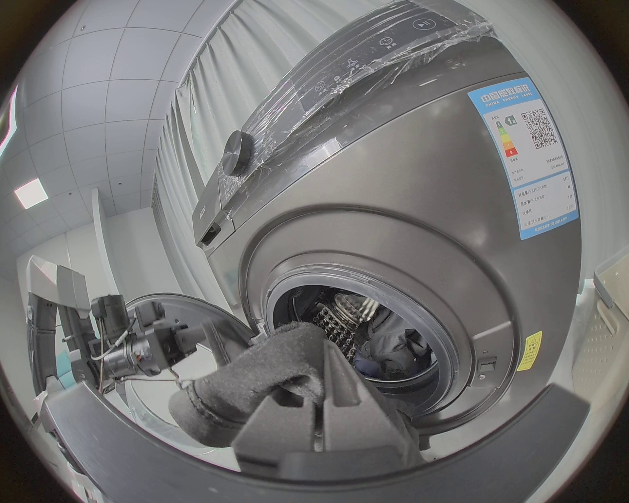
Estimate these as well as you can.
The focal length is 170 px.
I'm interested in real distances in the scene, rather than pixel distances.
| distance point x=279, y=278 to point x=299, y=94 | 22.3 cm |
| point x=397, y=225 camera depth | 13.2 cm |
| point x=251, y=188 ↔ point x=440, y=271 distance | 22.4 cm |
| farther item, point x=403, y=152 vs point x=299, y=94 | Point x=299, y=94 |
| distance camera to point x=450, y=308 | 12.9 cm |
